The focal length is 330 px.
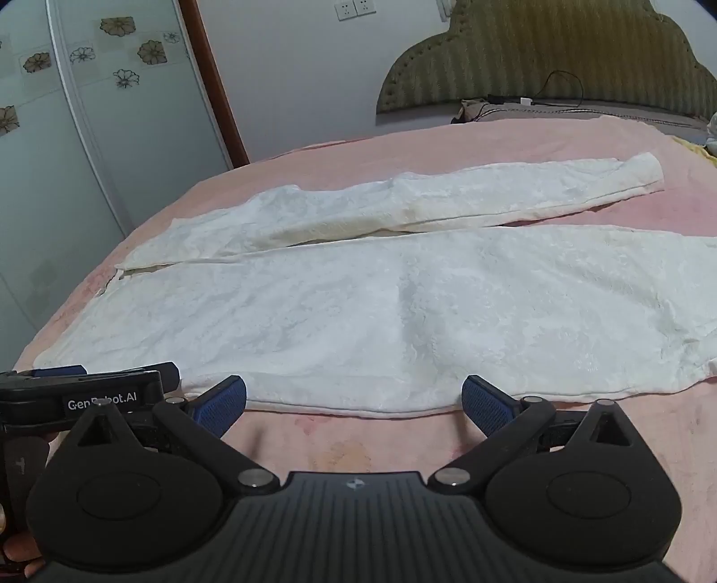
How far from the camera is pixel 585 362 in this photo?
0.155 metres

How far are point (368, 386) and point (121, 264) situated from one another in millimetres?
460

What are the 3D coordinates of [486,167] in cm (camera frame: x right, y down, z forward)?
(15.2, -15.9, 35.1)

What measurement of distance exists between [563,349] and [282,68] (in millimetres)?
1707

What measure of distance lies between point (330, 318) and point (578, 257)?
0.643ft

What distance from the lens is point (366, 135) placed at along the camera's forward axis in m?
1.457

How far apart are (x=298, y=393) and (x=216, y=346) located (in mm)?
93

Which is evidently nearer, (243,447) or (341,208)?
(243,447)

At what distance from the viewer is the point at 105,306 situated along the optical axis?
339 mm

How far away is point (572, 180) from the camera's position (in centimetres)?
30.1

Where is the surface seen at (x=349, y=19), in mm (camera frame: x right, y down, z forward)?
(-30, -1267, 1104)

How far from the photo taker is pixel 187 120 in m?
1.146

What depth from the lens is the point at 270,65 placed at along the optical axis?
4.315 feet

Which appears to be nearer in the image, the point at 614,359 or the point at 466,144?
the point at 614,359

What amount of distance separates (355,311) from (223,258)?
0.185 m

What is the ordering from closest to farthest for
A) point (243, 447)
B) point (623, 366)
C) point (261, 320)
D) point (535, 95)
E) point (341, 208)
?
point (623, 366), point (243, 447), point (261, 320), point (341, 208), point (535, 95)

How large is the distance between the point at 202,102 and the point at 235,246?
1.366m

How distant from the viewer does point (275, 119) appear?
1498mm

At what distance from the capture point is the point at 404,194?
31.9 centimetres

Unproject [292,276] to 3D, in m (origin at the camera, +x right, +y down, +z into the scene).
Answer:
(-0.055, -0.023, 0.288)

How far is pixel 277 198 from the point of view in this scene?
1.312ft

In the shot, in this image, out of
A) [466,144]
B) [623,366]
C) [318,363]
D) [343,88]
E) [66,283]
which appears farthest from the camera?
[343,88]

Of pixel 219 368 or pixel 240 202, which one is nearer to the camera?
pixel 219 368
